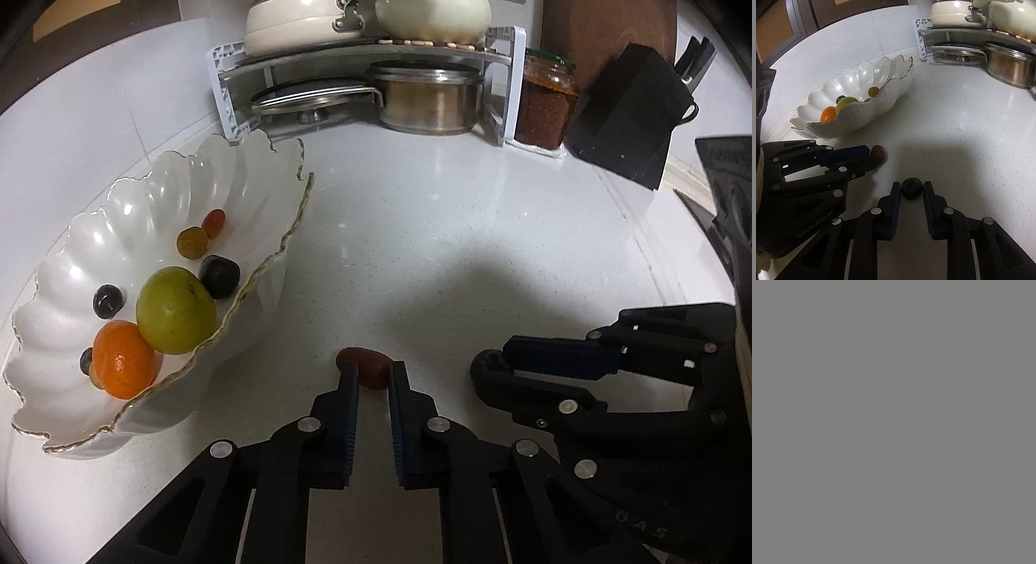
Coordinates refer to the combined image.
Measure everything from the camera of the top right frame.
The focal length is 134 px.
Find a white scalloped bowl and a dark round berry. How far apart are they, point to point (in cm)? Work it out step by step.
White scalloped bowl: at (858, 124), depth ≈ 17.4 cm
Dark round berry: at (912, 191), depth ≈ 11.9 cm
Offset in the image plane ≈ 10.6 cm
Depth offset = 17.4 − 11.9 = 5.5 cm
Straight-line distance = √(offset in the image plane² + depth offset²) = √(10.6² + 5.5²) = 11.9 cm
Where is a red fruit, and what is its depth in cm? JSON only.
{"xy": [880, 151], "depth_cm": 15.9}
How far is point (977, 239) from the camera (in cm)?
6.1
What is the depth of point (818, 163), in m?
0.113
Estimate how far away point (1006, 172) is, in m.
0.121
